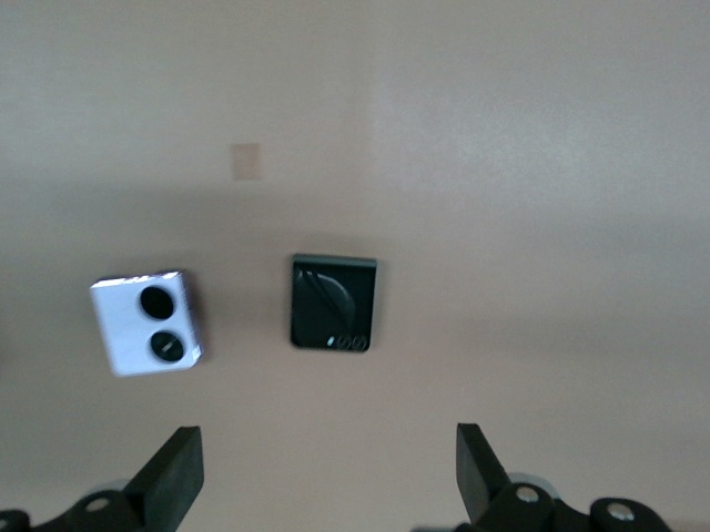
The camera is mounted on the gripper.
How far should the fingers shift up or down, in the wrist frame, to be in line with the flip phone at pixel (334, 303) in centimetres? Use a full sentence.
In the end effector frame, the vertical misalignment between the approach axis and the flip phone at pixel (334, 303) is 1.6 cm up.
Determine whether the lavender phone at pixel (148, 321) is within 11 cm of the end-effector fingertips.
no
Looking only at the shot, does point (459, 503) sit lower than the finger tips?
Yes.
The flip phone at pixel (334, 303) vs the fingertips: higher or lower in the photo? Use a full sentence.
The flip phone at pixel (334, 303) is higher in the photo.
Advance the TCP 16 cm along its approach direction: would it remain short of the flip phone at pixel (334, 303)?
yes
